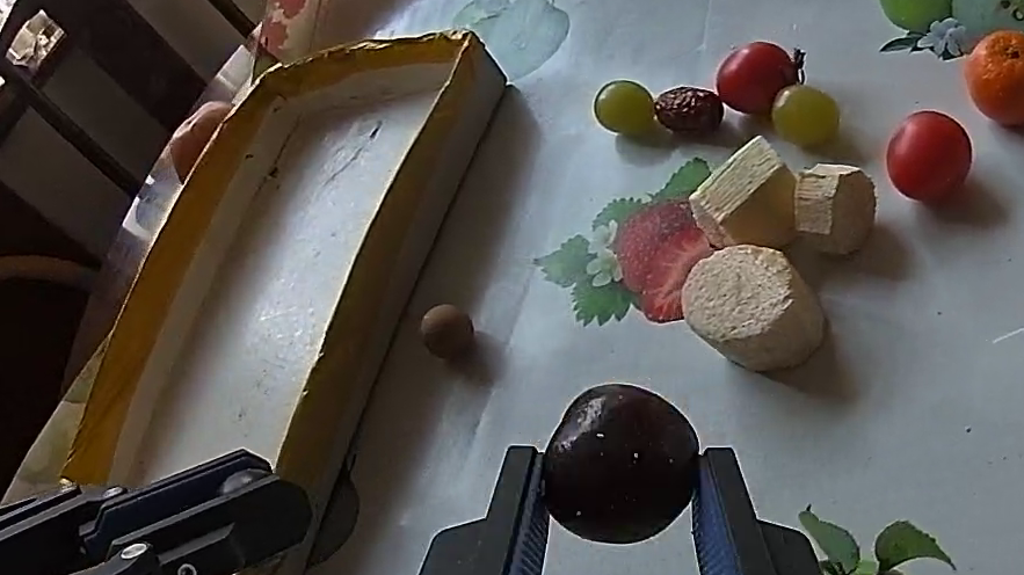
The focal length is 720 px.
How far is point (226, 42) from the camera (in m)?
1.15
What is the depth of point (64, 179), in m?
1.01
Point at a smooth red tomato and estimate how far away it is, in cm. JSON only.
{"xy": [928, 153], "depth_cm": 21.9}
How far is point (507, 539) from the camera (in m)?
0.09
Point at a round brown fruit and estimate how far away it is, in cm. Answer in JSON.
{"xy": [625, 451], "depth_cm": 11.4}
